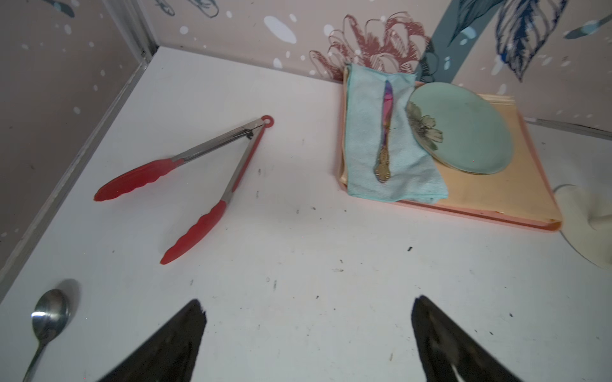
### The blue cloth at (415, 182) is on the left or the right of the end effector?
right

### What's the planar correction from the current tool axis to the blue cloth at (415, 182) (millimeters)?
right by 163, then down by 49

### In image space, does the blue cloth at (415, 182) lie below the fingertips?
no

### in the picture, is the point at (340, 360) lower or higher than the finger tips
lower

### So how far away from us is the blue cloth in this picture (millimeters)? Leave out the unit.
317

